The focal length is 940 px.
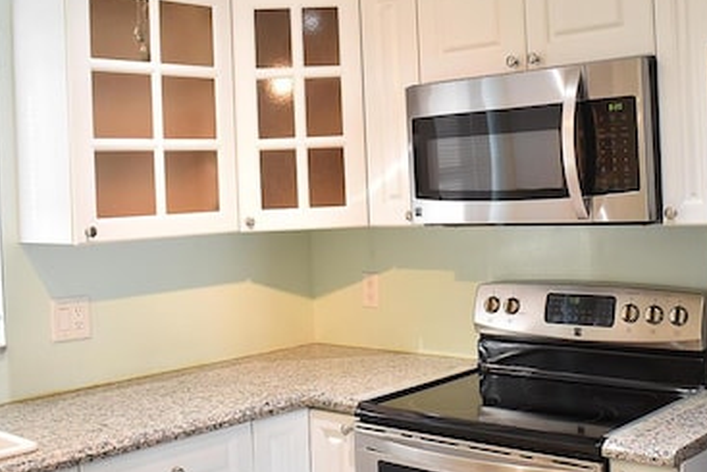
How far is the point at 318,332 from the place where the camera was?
11.5 feet

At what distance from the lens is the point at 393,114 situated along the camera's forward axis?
2788mm

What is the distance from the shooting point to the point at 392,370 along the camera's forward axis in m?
2.90

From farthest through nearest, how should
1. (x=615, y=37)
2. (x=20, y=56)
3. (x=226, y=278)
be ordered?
1. (x=226, y=278)
2. (x=20, y=56)
3. (x=615, y=37)

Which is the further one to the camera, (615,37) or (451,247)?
(451,247)

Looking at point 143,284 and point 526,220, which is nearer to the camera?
point 526,220

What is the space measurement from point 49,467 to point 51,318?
0.74 meters

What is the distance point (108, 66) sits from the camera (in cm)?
261

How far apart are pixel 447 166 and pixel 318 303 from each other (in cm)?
106

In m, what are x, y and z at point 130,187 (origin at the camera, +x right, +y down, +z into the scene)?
(-0.62, -0.14, 2.66)

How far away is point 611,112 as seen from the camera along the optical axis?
7.41 feet

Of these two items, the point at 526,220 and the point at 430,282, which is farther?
the point at 430,282

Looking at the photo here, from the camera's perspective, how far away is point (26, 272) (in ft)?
9.04

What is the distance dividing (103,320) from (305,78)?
96cm

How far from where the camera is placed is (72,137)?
2.54 m

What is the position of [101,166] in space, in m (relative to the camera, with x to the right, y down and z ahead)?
(-0.68, -0.19, 2.61)

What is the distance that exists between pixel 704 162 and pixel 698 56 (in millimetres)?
250

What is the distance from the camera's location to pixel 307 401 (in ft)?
8.63

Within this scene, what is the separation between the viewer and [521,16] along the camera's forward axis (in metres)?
2.47

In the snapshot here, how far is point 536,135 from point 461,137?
9.7 inches

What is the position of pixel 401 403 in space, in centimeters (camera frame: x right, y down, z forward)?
(13, 43, 245)

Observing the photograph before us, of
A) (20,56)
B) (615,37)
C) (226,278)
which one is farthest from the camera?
(226,278)

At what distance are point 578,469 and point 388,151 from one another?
1.17 meters
